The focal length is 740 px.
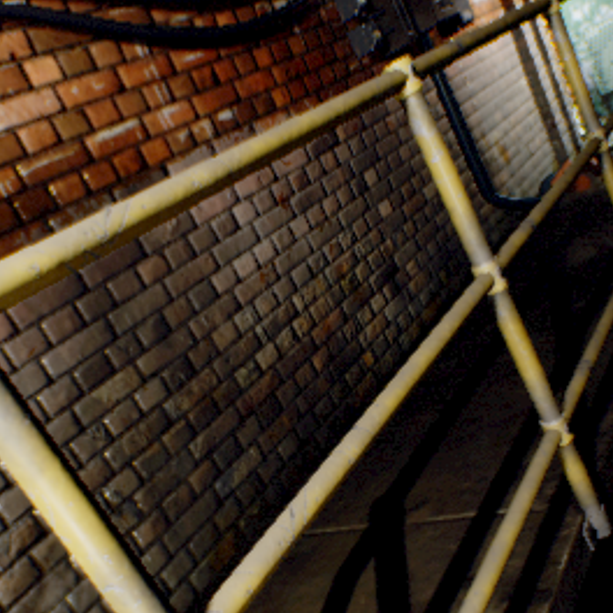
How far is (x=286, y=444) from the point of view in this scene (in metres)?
3.17

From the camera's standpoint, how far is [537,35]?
6505 millimetres

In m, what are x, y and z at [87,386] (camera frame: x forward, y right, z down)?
(2.54, -0.73, 0.29)

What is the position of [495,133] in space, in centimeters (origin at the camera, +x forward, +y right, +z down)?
(572, 143, -124)

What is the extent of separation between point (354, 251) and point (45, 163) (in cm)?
171

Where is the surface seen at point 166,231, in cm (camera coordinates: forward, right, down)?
(299, -53, -27)

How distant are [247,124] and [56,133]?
1024 millimetres

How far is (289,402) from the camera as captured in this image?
128 inches

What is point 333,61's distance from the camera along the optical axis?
13.8ft

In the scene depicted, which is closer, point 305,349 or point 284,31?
point 305,349

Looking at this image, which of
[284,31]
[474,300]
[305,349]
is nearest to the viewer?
[474,300]

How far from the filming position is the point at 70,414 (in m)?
2.46

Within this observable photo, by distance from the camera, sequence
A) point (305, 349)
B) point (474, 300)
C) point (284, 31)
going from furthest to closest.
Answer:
1. point (284, 31)
2. point (305, 349)
3. point (474, 300)

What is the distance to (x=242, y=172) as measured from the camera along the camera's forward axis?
1235 mm

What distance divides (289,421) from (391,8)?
8.43ft

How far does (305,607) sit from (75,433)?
0.94 metres

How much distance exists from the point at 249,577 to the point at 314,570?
147 cm

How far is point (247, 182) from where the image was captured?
11.3 feet

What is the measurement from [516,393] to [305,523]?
195cm

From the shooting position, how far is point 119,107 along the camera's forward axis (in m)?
2.97

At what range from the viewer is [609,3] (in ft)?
24.5
